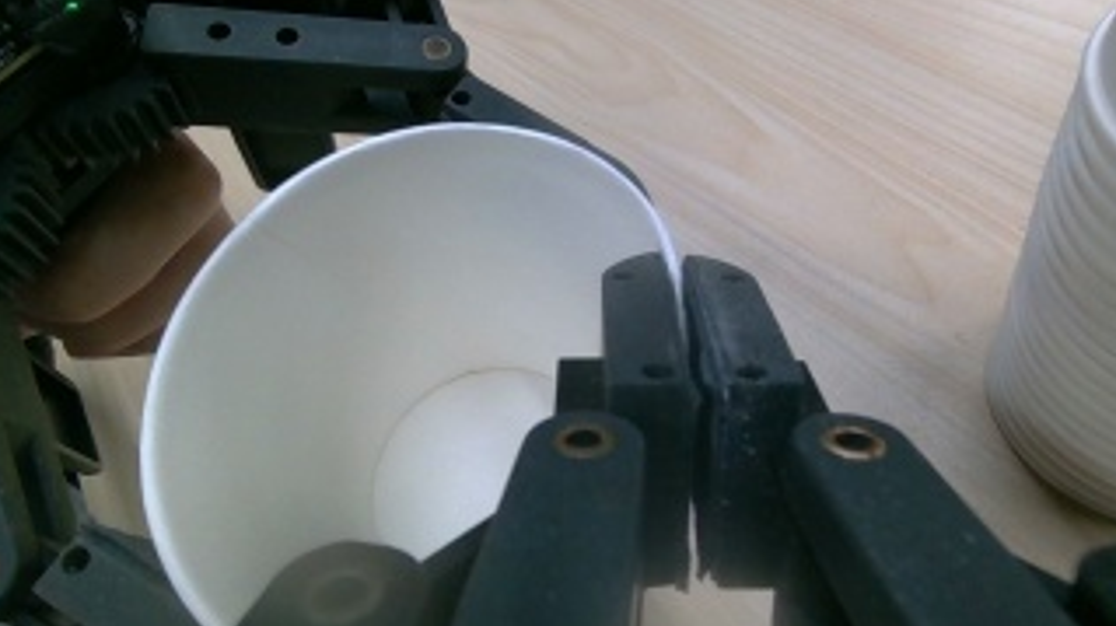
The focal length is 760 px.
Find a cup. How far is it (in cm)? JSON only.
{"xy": [390, 302], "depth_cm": 12.0}
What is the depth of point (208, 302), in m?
0.091
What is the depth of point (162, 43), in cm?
11.3
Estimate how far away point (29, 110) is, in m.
0.107
